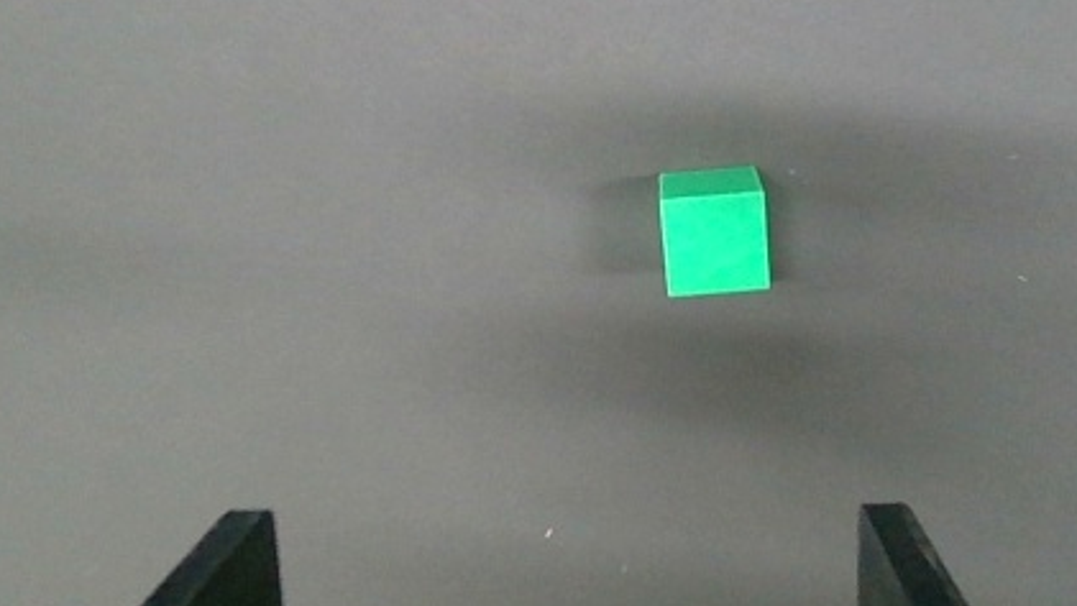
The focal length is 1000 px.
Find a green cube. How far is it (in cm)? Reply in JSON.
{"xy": [715, 228], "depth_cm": 33.7}
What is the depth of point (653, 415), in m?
0.392
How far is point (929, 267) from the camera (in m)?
0.372
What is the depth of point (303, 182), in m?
0.369
